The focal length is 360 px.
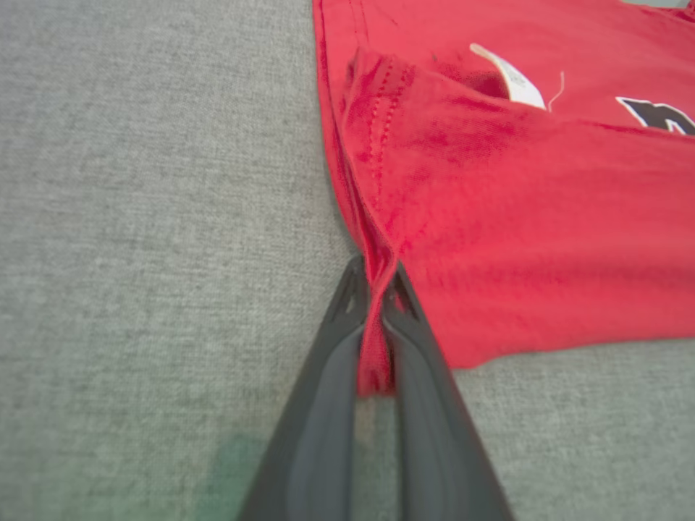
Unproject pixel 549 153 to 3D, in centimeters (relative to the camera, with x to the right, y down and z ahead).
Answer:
(7.4, -3.9, 12.5)

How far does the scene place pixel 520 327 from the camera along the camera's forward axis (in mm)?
98

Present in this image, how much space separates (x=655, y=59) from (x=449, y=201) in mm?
194

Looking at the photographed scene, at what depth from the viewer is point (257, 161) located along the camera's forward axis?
0.343 feet

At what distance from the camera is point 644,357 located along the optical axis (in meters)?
0.101

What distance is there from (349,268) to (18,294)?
0.252ft

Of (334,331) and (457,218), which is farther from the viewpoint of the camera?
(457,218)

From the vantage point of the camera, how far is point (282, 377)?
8.3 cm

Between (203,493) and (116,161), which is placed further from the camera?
(116,161)

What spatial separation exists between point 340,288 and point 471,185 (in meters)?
0.058

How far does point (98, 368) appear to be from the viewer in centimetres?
7.8

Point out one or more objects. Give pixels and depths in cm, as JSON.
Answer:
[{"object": "red fabric", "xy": [511, 75], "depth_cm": 14.2}]

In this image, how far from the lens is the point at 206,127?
4.19 inches

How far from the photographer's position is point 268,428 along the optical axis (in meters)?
0.079

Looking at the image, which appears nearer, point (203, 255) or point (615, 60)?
point (203, 255)

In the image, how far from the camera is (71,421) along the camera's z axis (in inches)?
2.89

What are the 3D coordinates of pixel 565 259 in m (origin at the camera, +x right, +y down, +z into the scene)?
(0.068, 0.000, 0.107)

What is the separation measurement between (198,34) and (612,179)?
0.161 meters
